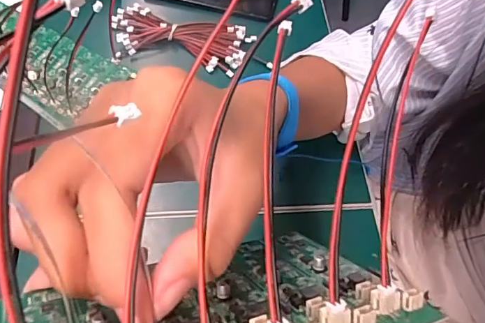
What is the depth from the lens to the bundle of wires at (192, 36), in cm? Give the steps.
Opposite edges: (111, 25), (245, 52)
True size across the view ≈ 15.0 cm
Size in the image = √((245 − 111)² + (52 − 25)²) = 137 px
Focal length ≈ 430 px
Distance = focal length × true size / size in the image = 430 × 15.0 / 137 = 47.1 cm
